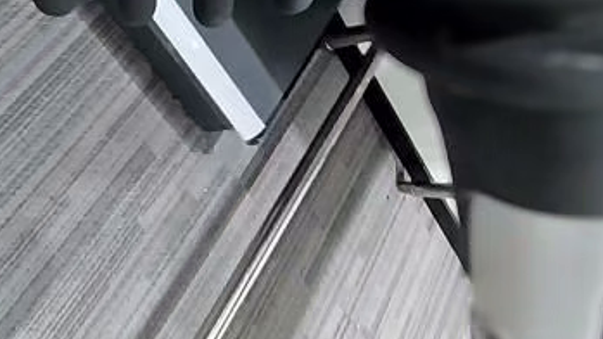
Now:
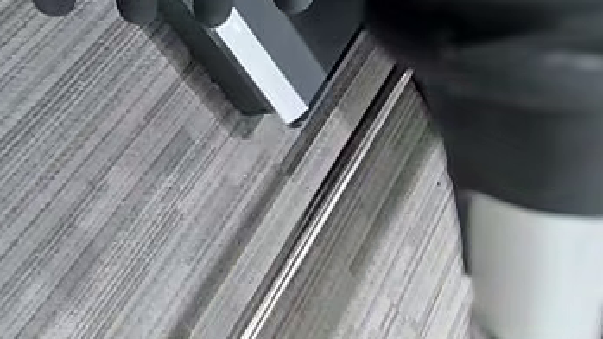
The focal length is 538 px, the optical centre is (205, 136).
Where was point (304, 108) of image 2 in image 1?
[262, 125]
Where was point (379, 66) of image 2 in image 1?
[332, 84]
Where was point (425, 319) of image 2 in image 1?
[375, 327]
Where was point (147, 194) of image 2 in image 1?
[109, 209]
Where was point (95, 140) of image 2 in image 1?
[57, 156]
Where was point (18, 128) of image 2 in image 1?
out of view
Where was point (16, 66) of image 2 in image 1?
out of view
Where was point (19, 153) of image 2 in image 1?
out of view
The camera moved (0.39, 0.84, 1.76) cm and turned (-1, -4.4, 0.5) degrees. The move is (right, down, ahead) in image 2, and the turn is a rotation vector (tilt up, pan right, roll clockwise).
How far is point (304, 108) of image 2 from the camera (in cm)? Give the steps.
In image 1: (262, 125)
Lens distortion: small
Without the rotation = (262, 125) rotated by (1, 4.4, -0.5) degrees = (304, 115)
Parallax in y = 115 − 108 = 7 px, too small to triangulate
Estimated depth ≈ 70.6 cm
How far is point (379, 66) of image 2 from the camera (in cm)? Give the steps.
In image 1: (332, 84)
Lens distortion: small
Without the rotation = (332, 84) rotated by (1, 4.4, -0.5) degrees = (376, 72)
Parallax in y = 72 − 66 = 6 px, too small to triangulate
Estimated depth ≈ 105.3 cm
